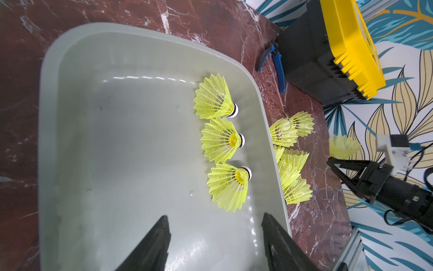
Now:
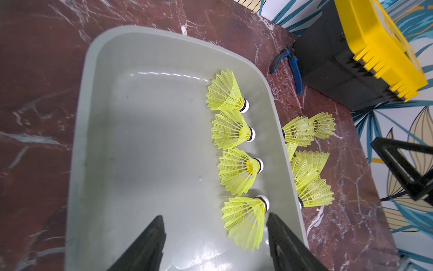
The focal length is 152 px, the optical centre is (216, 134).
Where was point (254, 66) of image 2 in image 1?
[244, 68]
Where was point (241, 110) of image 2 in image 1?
[230, 115]
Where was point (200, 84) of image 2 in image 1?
[186, 87]
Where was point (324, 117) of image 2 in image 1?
[304, 117]
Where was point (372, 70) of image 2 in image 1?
[347, 72]
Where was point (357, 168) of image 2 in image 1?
[326, 158]
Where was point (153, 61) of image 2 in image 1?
[132, 63]
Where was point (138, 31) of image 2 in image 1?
[113, 29]
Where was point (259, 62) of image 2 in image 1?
[245, 59]
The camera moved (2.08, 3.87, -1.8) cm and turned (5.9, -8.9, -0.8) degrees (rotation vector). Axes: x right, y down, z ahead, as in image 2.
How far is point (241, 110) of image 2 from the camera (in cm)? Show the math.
In image 1: (230, 115)
Lens distortion: small
With the camera's turn undone = (230, 115) rotated by (-5.9, 8.9, 0.8) degrees = (254, 131)
Disparity in y = 131 - 110 = 21 px
Pixels from centre = 131 - 134 = -3 px
Depth = (focal length * move down - pixels from centre * move ahead) / disparity = (152 * 3.87 - (-3) * (-1.8)) / 21 = (588.24 - 5.4) / 21 = 582.84 / 21 = 27.8 cm
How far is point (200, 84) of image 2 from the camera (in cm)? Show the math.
In image 1: (186, 87)
Lens distortion: small
With the camera's turn undone = (186, 87) rotated by (-5.9, 8.9, 0.8) degrees = (211, 104)
Disparity in y = 104 - 84 = 20 px
Pixels from centre = 104 - 134 = -30 px
Depth = (focal length * move down - pixels from centre * move ahead) / disparity = (152 * 3.87 - (-30) * (-1.8)) / 20 = (588.24 - 54) / 20 = 534.24 / 20 = 26.7 cm
